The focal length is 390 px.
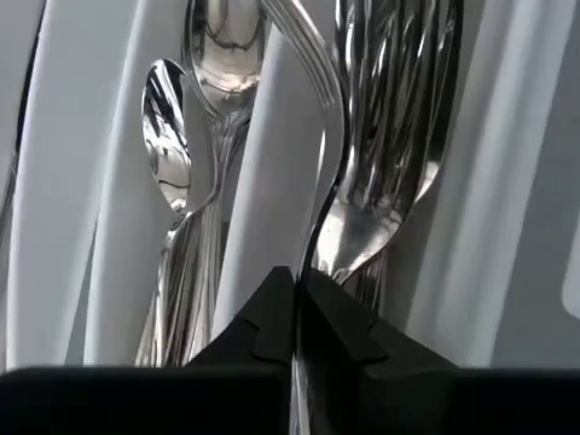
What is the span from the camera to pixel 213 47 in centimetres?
13.7

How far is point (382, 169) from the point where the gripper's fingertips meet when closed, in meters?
0.041

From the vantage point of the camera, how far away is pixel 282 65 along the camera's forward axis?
0.114 m

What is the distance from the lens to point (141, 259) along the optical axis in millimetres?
149

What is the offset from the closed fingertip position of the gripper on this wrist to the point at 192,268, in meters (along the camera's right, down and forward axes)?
(-0.037, 0.000, 0.030)

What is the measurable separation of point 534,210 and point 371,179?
4.7cm

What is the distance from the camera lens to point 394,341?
6.6 cm

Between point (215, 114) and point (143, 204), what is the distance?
45 millimetres

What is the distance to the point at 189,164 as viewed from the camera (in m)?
0.139

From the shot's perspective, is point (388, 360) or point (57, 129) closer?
point (388, 360)

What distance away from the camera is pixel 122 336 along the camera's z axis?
14.9 centimetres

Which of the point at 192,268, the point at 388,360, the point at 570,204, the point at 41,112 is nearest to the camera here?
the point at 388,360

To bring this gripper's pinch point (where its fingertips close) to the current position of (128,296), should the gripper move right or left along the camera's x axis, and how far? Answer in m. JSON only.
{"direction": "left", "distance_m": 0.064}

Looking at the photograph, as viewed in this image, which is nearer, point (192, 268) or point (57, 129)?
point (192, 268)

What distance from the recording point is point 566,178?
0.379ft

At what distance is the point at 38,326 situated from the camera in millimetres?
182

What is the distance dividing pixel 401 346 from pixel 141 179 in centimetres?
11.6

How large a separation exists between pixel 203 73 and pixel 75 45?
8.4 cm

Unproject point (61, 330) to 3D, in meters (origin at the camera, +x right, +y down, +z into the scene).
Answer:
(-0.116, 0.057, 0.190)

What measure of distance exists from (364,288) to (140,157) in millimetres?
94

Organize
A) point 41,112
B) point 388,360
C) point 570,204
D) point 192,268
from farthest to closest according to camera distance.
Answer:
1. point 41,112
2. point 192,268
3. point 570,204
4. point 388,360

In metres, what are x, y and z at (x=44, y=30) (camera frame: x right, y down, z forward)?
(-0.109, -0.083, 0.166)

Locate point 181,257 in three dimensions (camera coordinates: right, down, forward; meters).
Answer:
(-0.040, 0.015, 0.141)

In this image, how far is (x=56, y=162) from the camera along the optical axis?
17.8 cm

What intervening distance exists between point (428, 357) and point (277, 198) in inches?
2.61

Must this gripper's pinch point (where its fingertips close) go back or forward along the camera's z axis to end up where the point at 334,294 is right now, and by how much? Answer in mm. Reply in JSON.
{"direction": "back", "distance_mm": 24}

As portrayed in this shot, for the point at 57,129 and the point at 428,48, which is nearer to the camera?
the point at 428,48
